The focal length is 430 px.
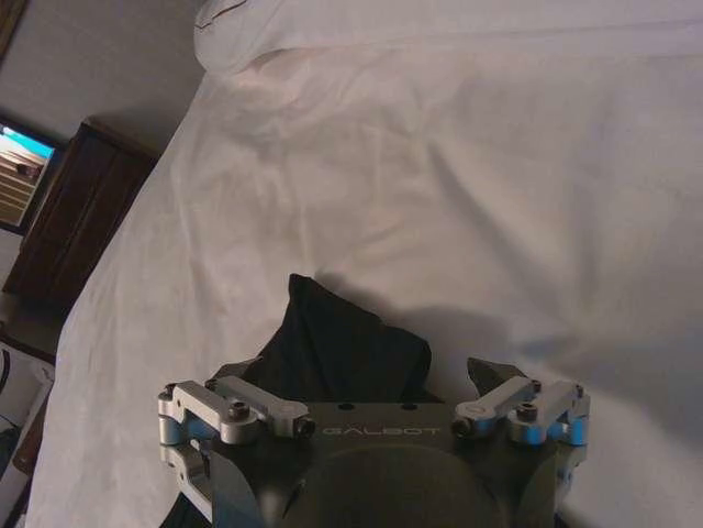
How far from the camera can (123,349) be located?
0.755 m

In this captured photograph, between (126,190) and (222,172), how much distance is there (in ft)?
7.805

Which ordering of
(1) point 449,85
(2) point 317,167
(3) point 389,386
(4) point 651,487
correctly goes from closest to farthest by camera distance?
1. (4) point 651,487
2. (3) point 389,386
3. (1) point 449,85
4. (2) point 317,167

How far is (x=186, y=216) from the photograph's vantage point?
0.705 metres

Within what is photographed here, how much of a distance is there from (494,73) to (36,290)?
315.2cm

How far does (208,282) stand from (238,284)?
88mm

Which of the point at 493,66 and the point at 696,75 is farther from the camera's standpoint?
the point at 493,66

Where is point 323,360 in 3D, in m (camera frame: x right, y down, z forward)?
(-0.014, 0.064, 0.298)

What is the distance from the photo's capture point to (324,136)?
0.481 m

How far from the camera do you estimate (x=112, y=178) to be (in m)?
2.633

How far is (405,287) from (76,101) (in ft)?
10.840

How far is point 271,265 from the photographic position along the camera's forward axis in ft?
1.456

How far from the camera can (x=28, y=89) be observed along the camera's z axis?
2.698 metres

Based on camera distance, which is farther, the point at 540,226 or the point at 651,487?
the point at 540,226

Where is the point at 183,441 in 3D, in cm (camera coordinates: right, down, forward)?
(-5.9, 6.4, 15.7)

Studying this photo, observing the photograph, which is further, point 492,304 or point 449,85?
point 449,85

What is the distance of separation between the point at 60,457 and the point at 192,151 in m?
0.631

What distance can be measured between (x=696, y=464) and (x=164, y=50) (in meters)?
3.460

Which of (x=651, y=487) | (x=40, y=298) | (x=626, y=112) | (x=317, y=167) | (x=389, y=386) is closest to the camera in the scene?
(x=651, y=487)

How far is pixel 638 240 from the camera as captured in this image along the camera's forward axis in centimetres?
18.5

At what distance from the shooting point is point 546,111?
242 millimetres

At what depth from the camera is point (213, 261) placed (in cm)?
56.3

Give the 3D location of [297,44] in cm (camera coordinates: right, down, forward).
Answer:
(-6.5, -30.8, 59.3)
